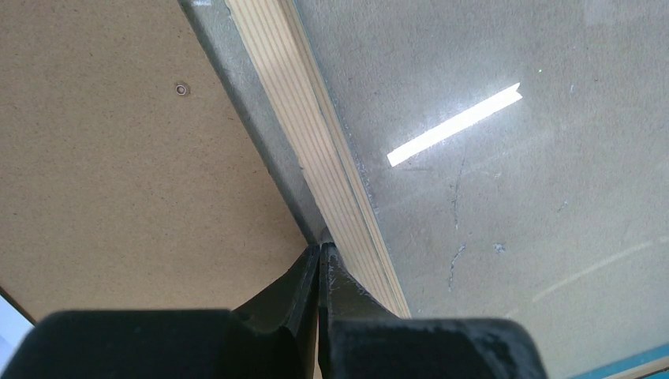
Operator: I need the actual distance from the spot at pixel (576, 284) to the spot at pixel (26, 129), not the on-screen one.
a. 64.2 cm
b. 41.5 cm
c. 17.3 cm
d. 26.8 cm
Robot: d
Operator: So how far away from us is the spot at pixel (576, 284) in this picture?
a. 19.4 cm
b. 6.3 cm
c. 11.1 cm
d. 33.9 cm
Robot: a
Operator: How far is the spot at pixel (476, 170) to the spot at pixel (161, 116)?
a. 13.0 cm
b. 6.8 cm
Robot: a
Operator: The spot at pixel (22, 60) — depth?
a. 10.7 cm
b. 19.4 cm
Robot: a
